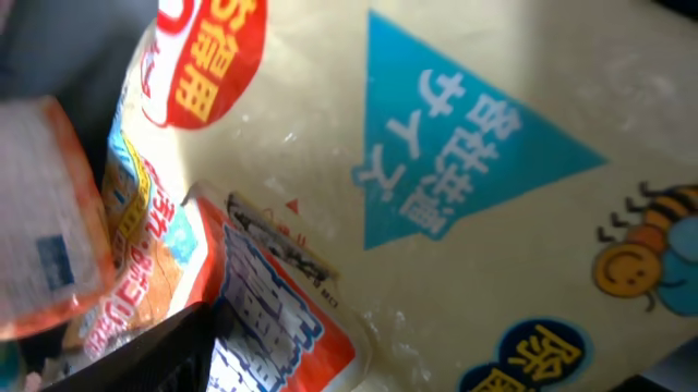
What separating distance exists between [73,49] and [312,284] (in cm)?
10.4

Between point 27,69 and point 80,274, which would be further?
point 27,69

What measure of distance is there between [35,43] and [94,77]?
19 millimetres

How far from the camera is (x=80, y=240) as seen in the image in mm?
85

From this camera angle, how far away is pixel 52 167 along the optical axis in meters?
0.08

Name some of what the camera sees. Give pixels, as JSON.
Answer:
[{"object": "blue triangle", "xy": [471, 150]}, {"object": "orange-and-white packet", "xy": [277, 316]}]

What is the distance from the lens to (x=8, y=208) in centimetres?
7.7

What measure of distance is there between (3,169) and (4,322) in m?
0.03

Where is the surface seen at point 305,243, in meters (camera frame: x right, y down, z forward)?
(-0.009, 0.009, 0.068)

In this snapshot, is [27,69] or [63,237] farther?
[27,69]

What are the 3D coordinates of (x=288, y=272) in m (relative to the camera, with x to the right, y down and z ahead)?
(-0.012, 0.015, 0.069)

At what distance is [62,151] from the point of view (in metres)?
0.09

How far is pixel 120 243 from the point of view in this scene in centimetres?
9.4

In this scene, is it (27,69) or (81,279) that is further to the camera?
(27,69)

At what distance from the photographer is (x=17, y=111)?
0.279 feet

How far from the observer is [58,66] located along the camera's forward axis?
0.350 feet

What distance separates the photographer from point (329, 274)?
0.219ft

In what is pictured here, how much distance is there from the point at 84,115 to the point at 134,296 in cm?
5.6
